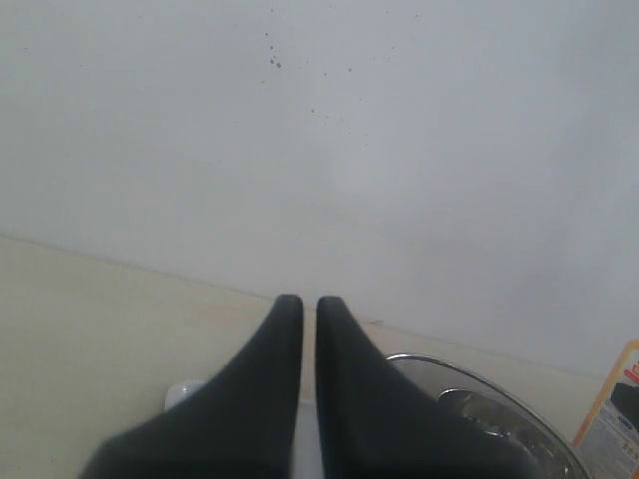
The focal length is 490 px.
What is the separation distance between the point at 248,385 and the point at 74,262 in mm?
637

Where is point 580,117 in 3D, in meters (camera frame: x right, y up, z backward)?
(0.362, 0.138, -0.682)

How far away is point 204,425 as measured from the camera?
6.2cm

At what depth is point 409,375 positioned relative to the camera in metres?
0.542

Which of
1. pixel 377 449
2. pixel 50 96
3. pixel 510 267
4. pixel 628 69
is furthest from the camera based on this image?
pixel 510 267

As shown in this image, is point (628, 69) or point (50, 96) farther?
point (628, 69)

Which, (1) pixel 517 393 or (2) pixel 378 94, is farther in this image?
(1) pixel 517 393

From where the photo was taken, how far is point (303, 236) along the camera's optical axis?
2.265ft

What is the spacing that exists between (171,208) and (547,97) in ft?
1.712

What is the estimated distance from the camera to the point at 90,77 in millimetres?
576

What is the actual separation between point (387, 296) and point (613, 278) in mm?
382

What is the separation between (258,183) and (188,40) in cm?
19.1

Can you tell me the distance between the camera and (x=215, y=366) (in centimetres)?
53.4

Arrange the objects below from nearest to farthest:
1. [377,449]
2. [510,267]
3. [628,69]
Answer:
[377,449] < [628,69] < [510,267]

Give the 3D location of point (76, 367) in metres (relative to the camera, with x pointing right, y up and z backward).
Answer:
(-0.222, -0.139, -0.458)

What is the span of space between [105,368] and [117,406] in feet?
0.171

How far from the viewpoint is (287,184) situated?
65.8 cm

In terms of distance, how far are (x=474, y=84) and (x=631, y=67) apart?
0.220 m

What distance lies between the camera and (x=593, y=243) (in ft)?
2.553

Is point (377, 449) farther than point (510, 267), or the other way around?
point (510, 267)

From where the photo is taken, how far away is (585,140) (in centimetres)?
69.8

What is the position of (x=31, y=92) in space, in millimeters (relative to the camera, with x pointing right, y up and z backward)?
(-329, 144, -573)

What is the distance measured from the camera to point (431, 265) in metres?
0.746
